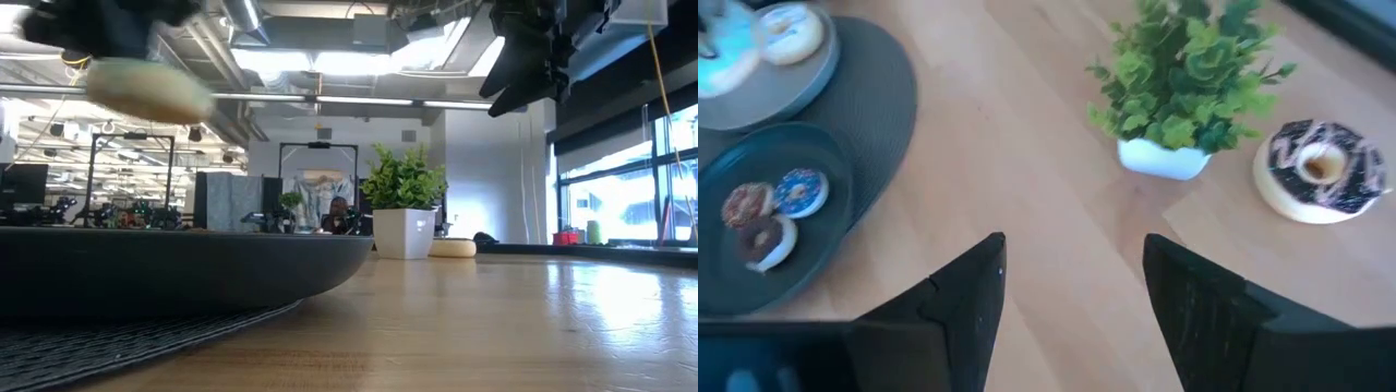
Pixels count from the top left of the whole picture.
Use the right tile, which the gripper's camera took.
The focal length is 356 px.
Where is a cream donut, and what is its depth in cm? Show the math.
Position in the image: (791, 34)
Edge pixels: (768, 37), (823, 30)
Size in the image = sqrt((823 - 768)^2 + (37 - 30)^2) = 55 px
Real size: about 6.3 cm
Depth = focal length * real size / size in the image = 356 * 6.3 / 55 = 40.8 cm
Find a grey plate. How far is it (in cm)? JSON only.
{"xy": [808, 80], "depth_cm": 40.6}
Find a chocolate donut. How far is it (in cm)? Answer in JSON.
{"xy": [1320, 168], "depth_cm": 26.1}
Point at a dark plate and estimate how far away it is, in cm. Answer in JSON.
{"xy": [830, 233], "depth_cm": 32.4}
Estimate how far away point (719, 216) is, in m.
0.35
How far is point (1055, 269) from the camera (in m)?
0.29
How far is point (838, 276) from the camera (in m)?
0.32
